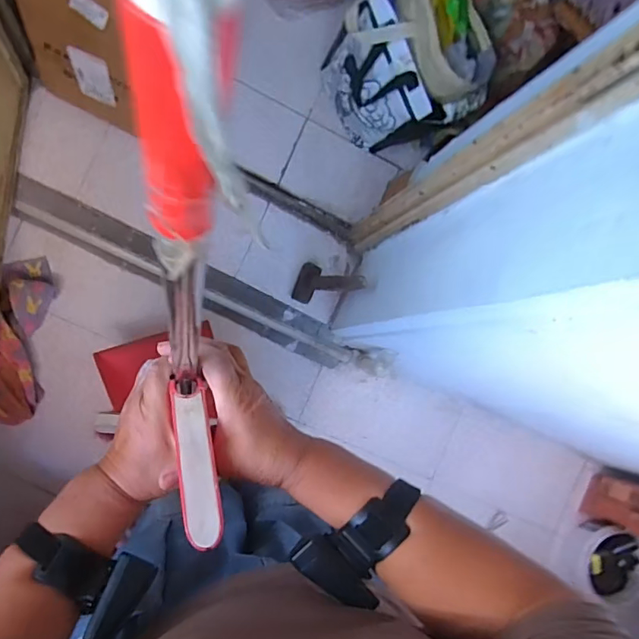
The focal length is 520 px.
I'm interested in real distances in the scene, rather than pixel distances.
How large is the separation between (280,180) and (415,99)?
35.1 centimetres

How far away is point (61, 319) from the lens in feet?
3.783

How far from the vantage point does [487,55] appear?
108.4cm

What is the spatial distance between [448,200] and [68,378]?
903 millimetres

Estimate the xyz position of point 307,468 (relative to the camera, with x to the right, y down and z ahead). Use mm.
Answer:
(-10, 117, 392)

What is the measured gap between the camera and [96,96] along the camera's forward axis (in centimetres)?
104.6

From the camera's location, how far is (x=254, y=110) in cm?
127.4

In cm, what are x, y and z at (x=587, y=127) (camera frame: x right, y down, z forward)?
(28.3, -20.2, 64.4)

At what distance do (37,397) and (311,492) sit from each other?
98.1 cm

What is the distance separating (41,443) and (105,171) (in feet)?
2.190

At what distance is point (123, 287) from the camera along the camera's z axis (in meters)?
1.199

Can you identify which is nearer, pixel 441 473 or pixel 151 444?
pixel 151 444

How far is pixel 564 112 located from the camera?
2.175 feet

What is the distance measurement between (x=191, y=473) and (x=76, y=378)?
94.8 centimetres

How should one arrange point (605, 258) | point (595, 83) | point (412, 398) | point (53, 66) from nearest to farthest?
point (605, 258) → point (595, 83) → point (53, 66) → point (412, 398)

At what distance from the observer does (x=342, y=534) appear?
1.277 ft

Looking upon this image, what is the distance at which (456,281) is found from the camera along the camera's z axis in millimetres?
805

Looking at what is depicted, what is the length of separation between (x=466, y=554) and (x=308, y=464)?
5.09 inches

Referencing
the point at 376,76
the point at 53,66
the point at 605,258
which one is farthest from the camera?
the point at 376,76

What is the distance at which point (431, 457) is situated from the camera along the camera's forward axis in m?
1.414

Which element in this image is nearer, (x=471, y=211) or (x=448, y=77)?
(x=471, y=211)

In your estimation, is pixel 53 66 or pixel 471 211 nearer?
pixel 471 211

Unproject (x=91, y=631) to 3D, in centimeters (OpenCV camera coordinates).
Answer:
(-17.2, 23.7, 34.5)
